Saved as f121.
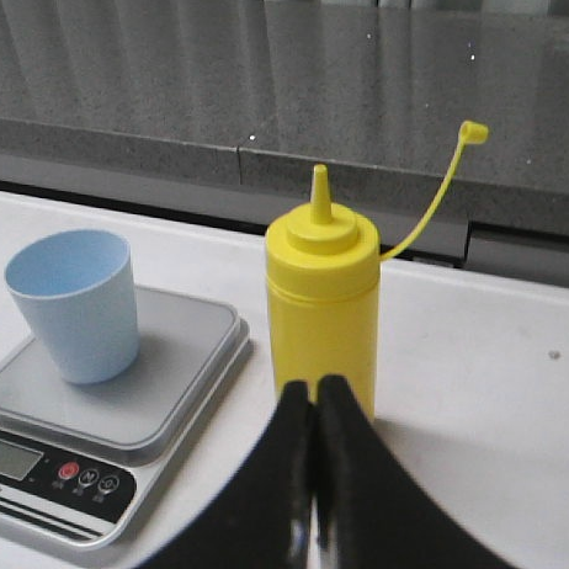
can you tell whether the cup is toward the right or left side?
left
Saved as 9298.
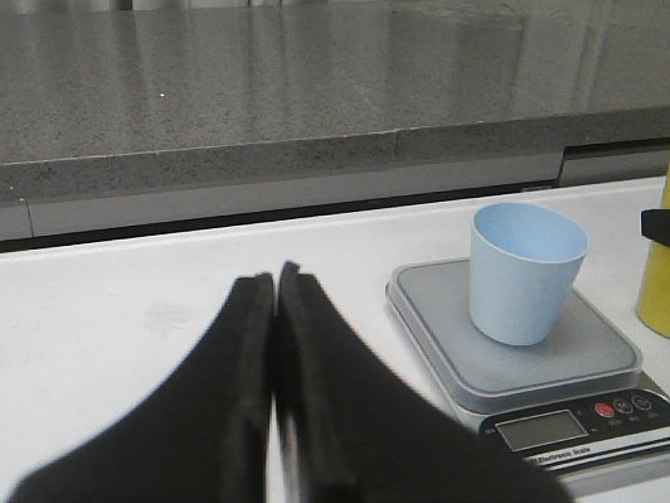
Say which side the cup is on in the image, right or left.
right
